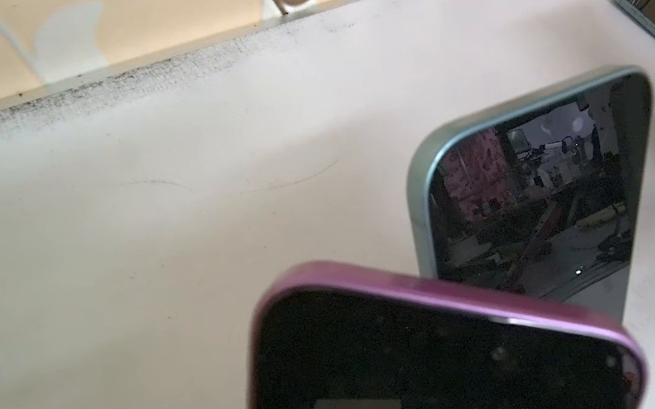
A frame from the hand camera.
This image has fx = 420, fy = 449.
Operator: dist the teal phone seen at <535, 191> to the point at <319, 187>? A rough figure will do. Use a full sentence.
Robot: distance from the teal phone seen at <535, 191> to the point at <319, 187> is roughly 21 cm
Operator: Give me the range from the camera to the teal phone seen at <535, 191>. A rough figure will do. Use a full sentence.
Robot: From the lens, the teal phone seen at <535, 191> is about 9 cm away.
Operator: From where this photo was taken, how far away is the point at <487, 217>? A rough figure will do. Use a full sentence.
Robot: The estimated depth of the point at <487, 217> from the camera is 9 cm.
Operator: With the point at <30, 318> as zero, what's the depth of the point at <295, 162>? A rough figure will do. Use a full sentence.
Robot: From the viewpoint, the point at <295, 162> is farther than the point at <30, 318> by approximately 5 cm.
